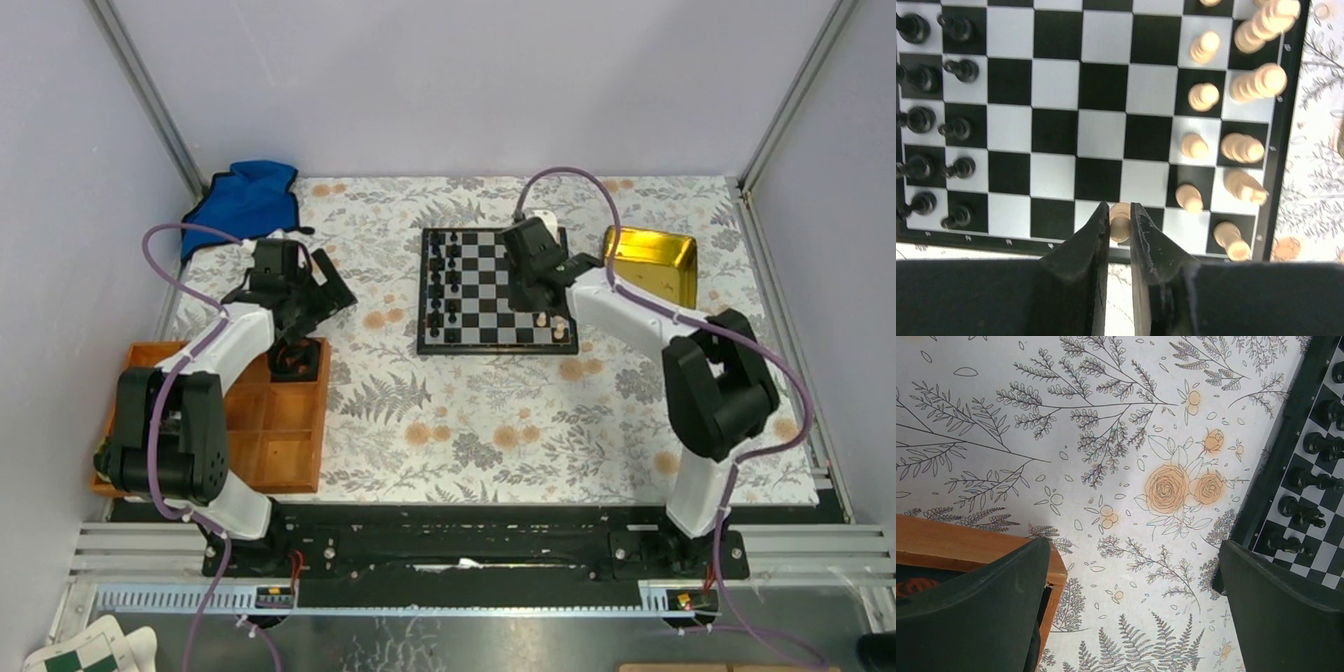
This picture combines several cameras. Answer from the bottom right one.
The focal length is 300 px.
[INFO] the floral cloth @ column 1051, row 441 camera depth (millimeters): 194
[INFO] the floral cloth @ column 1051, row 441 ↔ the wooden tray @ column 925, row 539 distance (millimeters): 88
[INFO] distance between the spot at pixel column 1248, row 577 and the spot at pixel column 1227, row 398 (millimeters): 173
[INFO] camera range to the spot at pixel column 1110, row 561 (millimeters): 230
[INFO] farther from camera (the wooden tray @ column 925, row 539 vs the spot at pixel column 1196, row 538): spot at pixel column 1196, row 538
